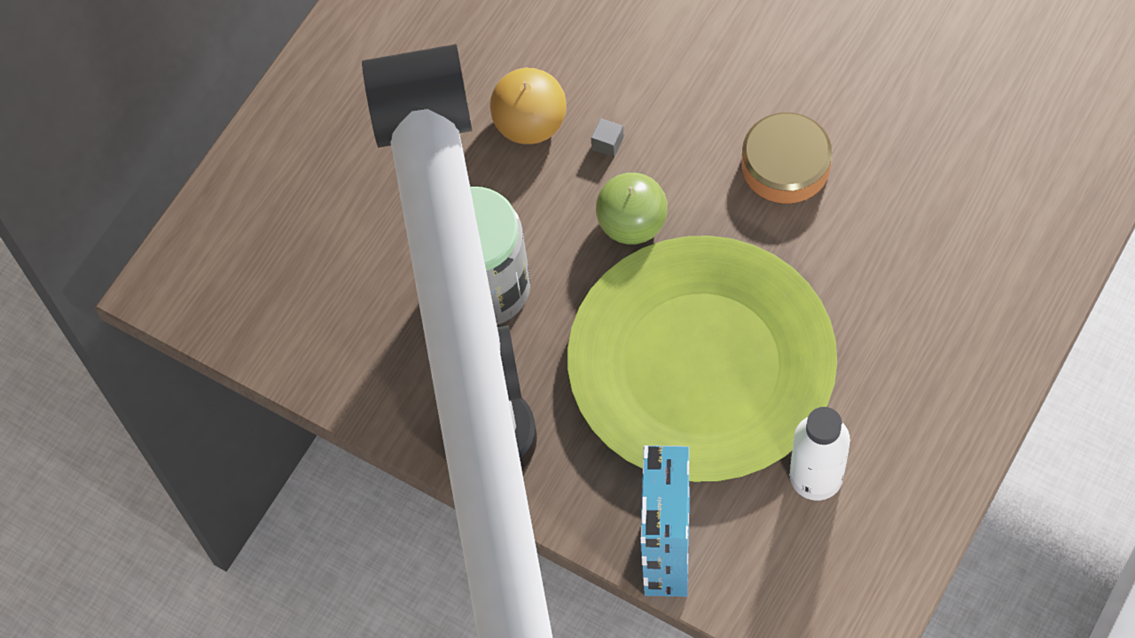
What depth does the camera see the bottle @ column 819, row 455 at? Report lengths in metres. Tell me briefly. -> Along the camera's viewing axis, the bottle @ column 819, row 455 is 1.80 m out.
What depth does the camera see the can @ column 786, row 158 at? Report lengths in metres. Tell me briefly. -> Along the camera's viewing axis, the can @ column 786, row 158 is 2.00 m out.
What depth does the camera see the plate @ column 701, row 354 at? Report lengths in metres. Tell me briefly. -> Along the camera's viewing axis, the plate @ column 701, row 354 is 1.95 m out.
